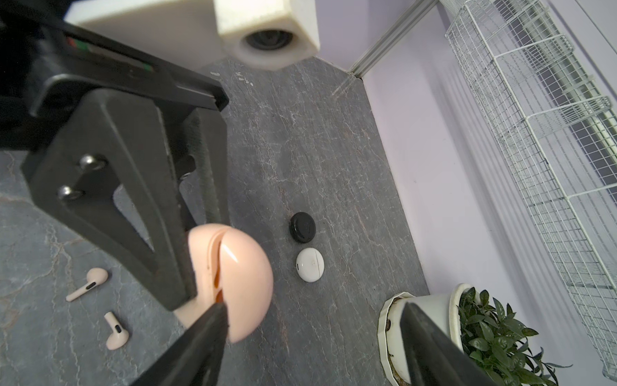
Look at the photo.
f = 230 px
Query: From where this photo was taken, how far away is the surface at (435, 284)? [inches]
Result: Around 23.3 inches
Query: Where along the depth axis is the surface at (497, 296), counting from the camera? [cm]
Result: Around 50.1 centimeters
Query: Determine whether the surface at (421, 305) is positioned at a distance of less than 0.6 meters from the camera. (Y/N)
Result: Y
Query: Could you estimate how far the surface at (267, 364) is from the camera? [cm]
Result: Around 30.7 centimeters
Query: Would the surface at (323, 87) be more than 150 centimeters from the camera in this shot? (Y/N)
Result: N
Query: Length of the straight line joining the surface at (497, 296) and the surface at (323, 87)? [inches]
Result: Around 23.8 inches
